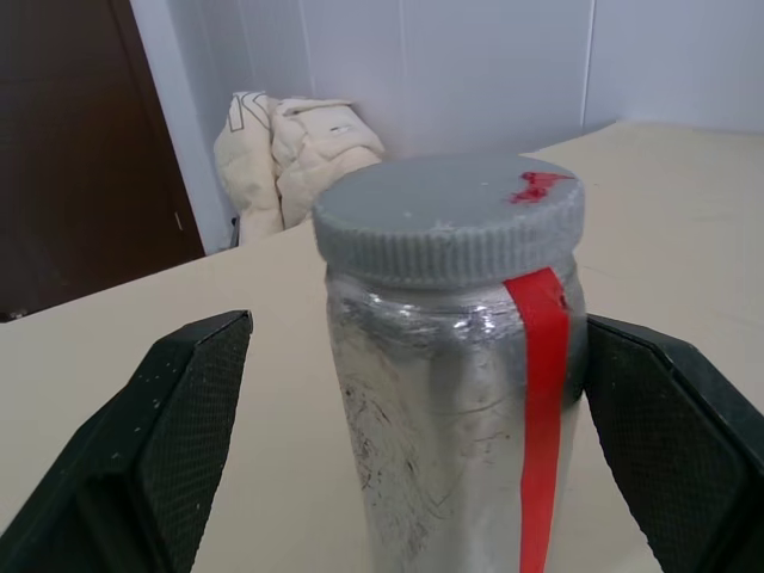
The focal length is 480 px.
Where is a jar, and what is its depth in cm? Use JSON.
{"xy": [460, 395], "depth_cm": 7.4}
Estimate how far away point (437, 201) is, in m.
0.072
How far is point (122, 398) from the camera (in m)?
0.064
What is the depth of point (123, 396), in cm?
6.4
